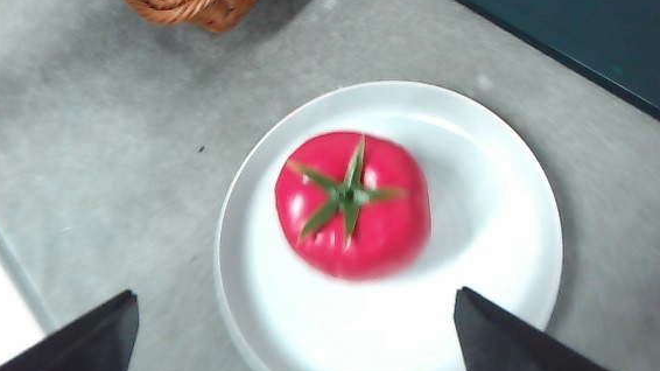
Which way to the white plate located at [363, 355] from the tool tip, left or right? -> right
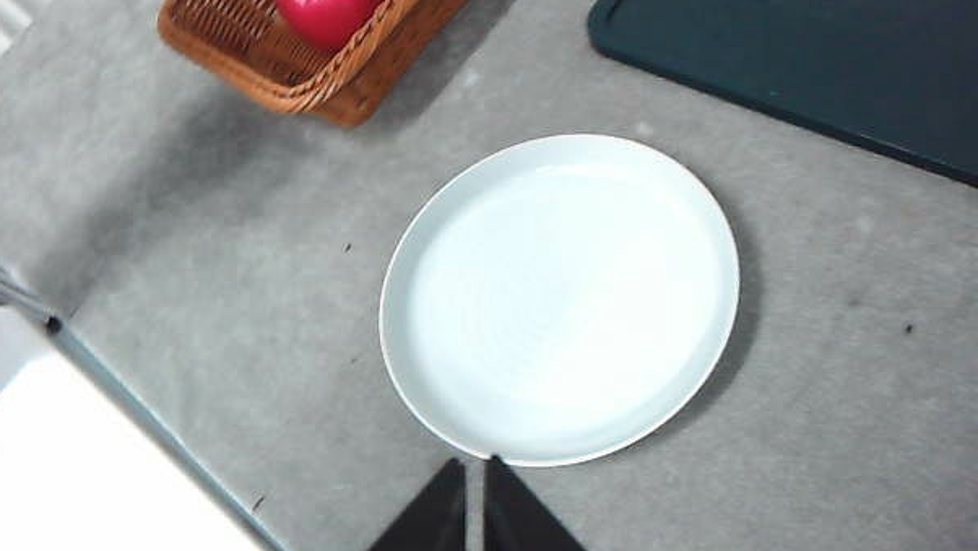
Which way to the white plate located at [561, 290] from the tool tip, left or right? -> right
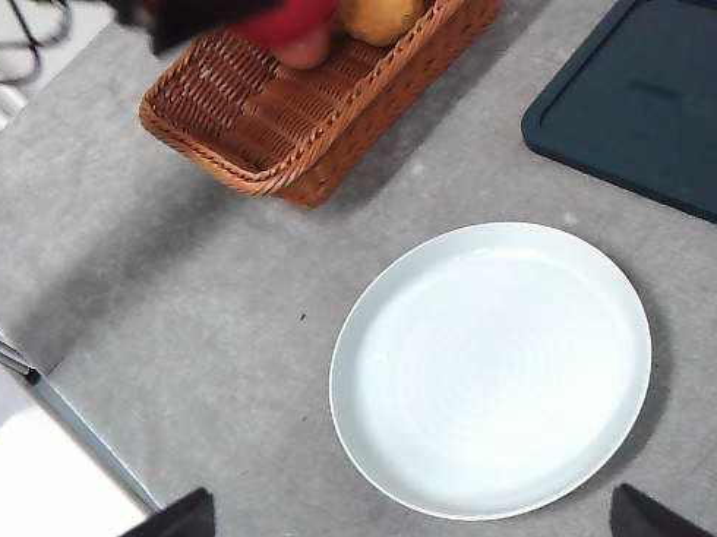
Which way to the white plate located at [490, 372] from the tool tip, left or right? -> right
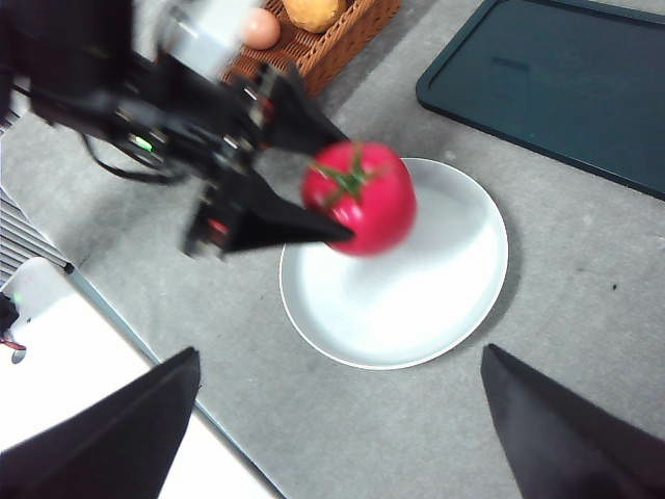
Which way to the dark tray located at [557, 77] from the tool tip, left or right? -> right
